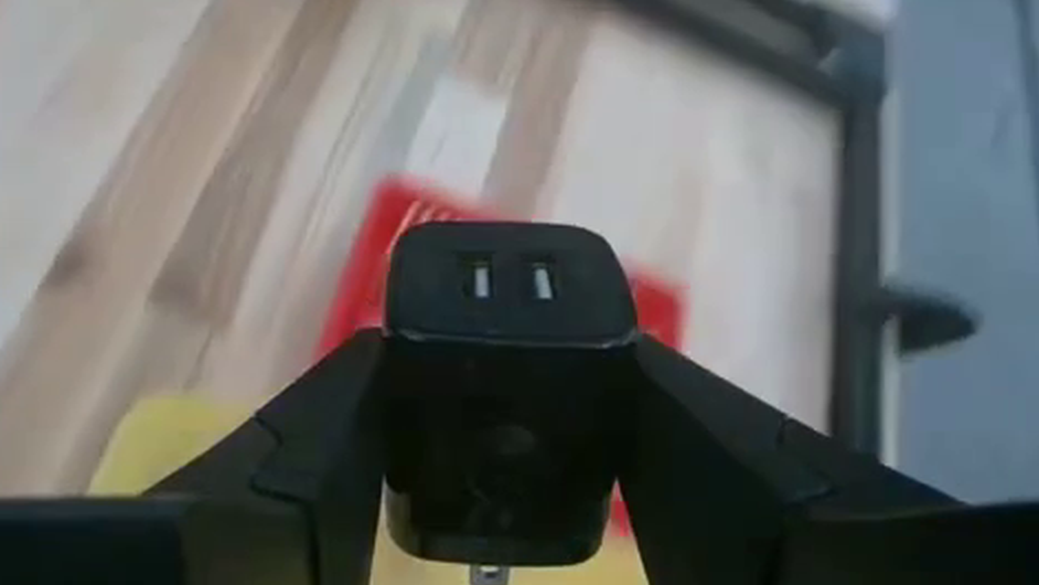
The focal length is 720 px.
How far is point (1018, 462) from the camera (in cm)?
149.3
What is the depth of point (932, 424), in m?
1.477
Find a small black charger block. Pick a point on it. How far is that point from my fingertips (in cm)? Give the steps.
Where the fingertips would meet: at (499, 354), depth ≈ 10.9 cm
Small black charger block: at (510, 312), depth ≈ 9.3 cm
Forward = object depth − fingertip depth = 9.3 − 10.9 = -1.6 cm
Right of the fingertips ≈ 0.0 cm
Down from the fingertips ≈ -0.8 cm
Total distance = √(forward² + right² + down²) = √((-1.6)² + 0.0² + (-0.8)²) = 1.8 cm
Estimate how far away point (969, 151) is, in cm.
186.7
